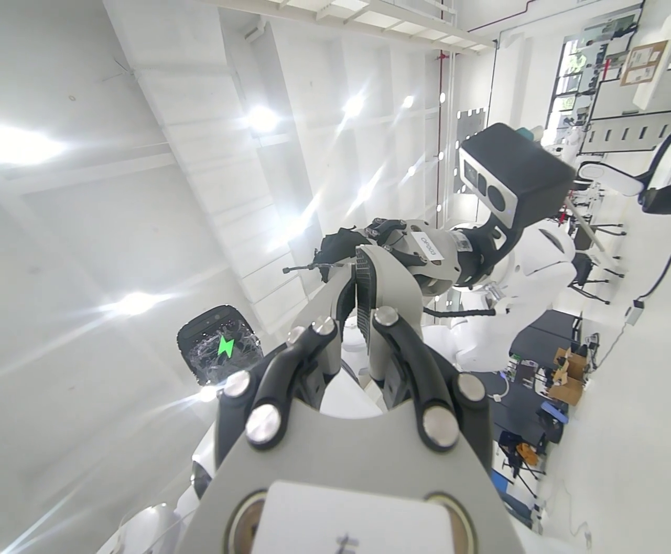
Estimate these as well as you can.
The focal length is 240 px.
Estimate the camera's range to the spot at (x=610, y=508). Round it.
about 1.9 metres
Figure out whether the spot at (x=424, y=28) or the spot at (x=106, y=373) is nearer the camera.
the spot at (x=106, y=373)
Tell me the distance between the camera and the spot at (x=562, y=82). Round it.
about 5.3 metres
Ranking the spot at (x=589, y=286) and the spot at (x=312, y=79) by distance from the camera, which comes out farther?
the spot at (x=312, y=79)
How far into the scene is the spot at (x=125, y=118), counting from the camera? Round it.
about 3.2 metres
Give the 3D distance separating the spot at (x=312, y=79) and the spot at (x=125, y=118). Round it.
about 3.1 metres
